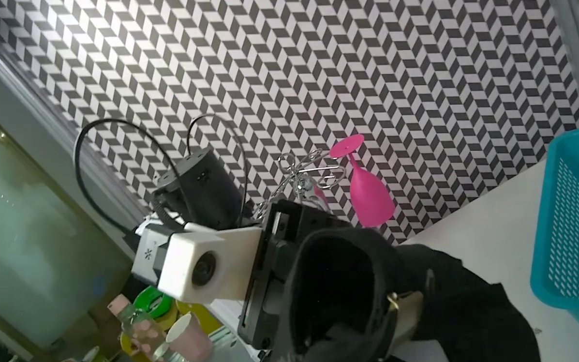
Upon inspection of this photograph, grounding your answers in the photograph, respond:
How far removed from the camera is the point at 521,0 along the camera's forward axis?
632 millimetres

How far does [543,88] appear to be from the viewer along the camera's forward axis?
27.46 inches

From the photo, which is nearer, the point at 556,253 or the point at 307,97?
the point at 556,253

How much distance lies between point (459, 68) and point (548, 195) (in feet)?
0.953

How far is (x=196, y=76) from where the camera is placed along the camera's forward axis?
0.658m

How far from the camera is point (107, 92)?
26.03 inches

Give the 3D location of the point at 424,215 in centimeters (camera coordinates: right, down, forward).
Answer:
(32.3, 7.6, 79.9)

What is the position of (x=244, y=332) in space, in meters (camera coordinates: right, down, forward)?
(-0.033, 0.100, 0.231)

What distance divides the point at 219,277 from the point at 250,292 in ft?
0.143

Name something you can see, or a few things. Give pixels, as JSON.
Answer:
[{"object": "brass buckle", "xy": [403, 314]}]

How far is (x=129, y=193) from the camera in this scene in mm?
738

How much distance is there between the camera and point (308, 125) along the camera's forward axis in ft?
2.328

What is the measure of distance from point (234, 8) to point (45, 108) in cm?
43.4

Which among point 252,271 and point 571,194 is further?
point 571,194

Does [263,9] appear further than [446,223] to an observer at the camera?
No

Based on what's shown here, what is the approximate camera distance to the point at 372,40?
649mm

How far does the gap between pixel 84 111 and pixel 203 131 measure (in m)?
0.257

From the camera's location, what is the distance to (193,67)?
2.135 feet
